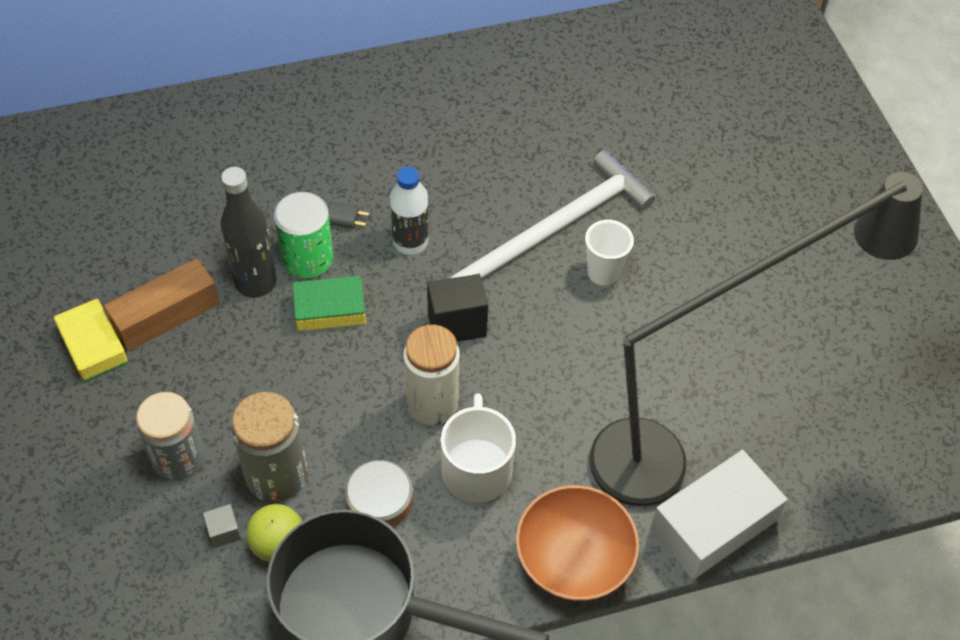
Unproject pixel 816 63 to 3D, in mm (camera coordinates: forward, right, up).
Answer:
(2113, 546, 416)

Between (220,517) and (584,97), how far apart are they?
0.89 m

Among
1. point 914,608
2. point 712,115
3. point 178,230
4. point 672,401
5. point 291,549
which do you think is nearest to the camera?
point 291,549

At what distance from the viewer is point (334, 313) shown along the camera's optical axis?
1.79 m

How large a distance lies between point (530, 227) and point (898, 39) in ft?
6.30

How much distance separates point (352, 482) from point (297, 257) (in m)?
0.35

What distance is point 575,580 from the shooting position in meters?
1.61

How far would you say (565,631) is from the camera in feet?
8.26

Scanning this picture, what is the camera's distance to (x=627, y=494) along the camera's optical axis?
1661 millimetres

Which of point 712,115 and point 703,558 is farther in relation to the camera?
point 712,115

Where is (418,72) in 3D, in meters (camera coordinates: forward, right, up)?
(2.081, -0.098, 0.396)

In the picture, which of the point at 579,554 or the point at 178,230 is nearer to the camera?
the point at 579,554

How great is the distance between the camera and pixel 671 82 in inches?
81.96

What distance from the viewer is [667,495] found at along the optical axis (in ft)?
5.46

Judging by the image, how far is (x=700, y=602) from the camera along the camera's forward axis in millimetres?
2555

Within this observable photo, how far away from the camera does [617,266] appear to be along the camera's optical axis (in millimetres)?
1816

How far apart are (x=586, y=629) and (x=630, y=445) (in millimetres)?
928
